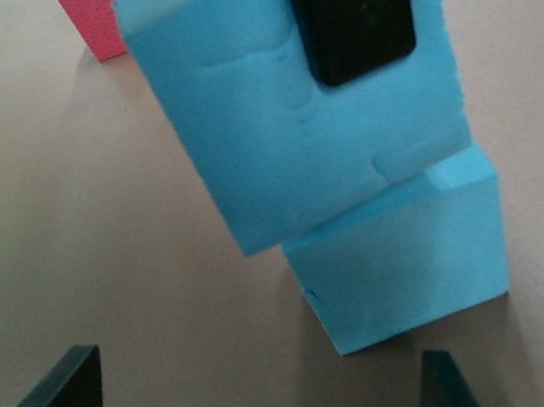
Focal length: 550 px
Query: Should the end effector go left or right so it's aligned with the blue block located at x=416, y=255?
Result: Right
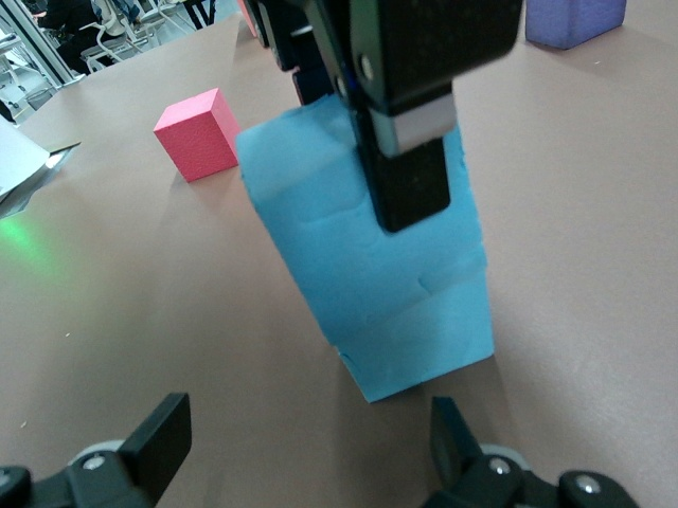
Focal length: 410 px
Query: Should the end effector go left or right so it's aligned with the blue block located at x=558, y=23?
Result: Right
